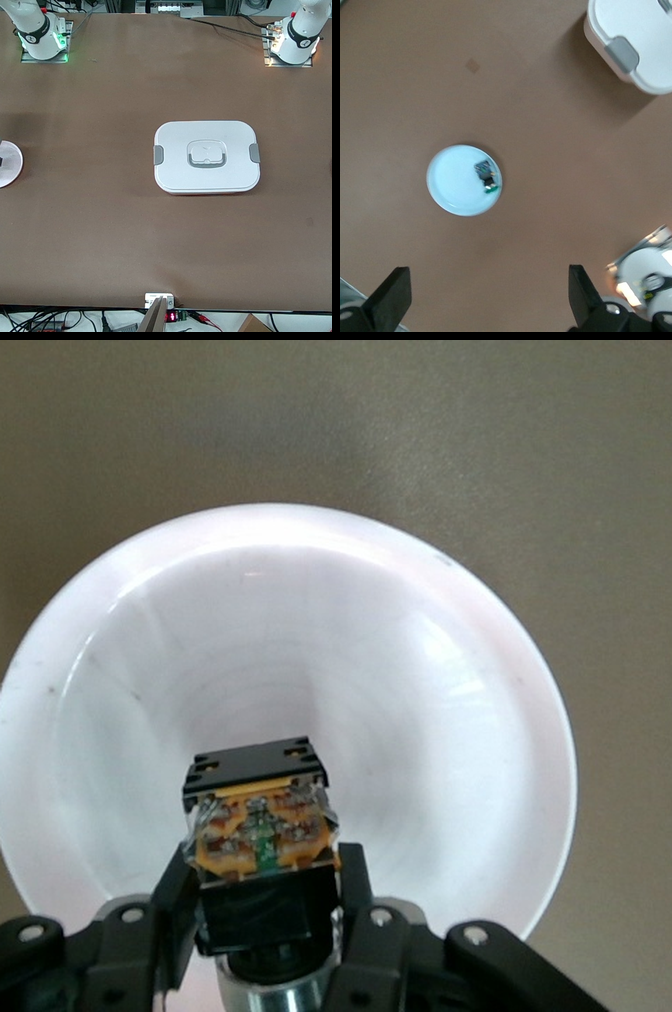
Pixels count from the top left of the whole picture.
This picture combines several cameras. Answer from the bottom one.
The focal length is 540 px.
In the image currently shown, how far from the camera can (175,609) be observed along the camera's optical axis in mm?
166

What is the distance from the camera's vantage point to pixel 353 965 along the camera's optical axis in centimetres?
9.6

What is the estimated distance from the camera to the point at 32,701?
16.6 centimetres

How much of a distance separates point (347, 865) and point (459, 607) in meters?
0.080

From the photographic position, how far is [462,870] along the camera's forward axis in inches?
7.49

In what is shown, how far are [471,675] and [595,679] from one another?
0.043 meters

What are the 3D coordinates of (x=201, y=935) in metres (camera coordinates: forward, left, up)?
(0.123, 0.031, -0.060)

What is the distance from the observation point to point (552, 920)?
0.659ft

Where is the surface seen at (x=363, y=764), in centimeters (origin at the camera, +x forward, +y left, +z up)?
(18.3, -0.9, -3.0)

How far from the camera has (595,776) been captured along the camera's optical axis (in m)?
0.188

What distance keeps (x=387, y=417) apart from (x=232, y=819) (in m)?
0.122

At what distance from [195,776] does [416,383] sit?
128mm

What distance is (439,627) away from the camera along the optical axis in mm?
168

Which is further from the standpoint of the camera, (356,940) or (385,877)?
(385,877)

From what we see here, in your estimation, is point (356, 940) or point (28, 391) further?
point (28, 391)

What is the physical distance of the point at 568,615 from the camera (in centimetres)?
17.5

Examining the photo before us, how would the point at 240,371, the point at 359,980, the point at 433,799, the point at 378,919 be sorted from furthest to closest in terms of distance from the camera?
1. the point at 433,799
2. the point at 240,371
3. the point at 378,919
4. the point at 359,980

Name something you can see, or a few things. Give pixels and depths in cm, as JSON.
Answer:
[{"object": "orange switch", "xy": [261, 825], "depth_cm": 12.6}]
